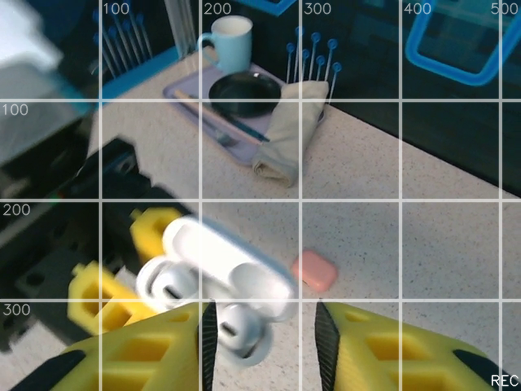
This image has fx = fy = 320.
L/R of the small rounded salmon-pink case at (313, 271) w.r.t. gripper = right
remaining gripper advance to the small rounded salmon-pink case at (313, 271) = 27.9 cm
